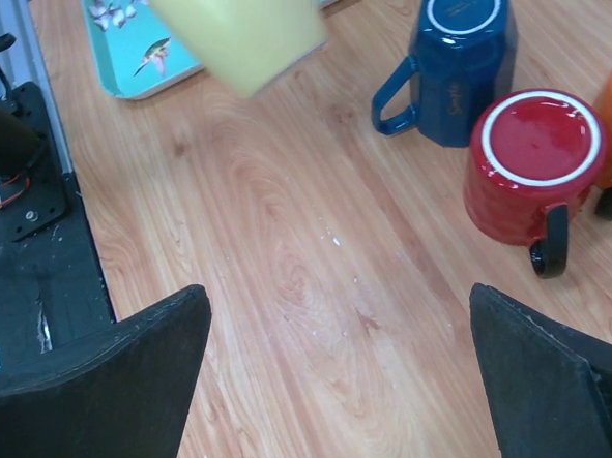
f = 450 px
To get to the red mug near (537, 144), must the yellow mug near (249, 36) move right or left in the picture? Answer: Right
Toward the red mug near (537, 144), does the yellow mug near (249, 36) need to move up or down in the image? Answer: Down
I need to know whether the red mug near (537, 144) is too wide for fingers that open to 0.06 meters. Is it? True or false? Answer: True
